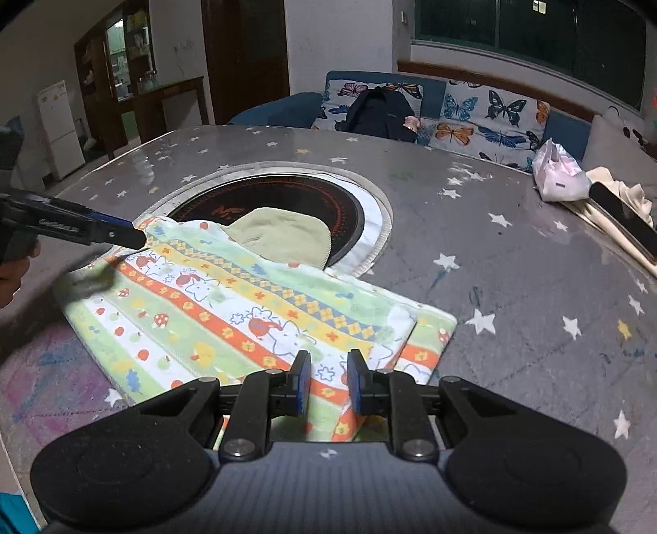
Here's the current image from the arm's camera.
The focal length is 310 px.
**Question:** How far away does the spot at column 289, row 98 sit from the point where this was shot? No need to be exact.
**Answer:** approximately 156 centimetres

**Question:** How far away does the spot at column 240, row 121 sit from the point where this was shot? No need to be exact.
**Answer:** approximately 134 centimetres

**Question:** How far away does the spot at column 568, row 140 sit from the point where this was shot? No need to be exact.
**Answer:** approximately 117 centimetres

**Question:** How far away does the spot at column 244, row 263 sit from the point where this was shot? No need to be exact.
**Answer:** approximately 24 centimetres

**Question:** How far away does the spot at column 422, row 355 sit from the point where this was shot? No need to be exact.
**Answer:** approximately 17 centimetres

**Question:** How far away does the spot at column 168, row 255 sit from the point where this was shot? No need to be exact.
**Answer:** approximately 25 centimetres

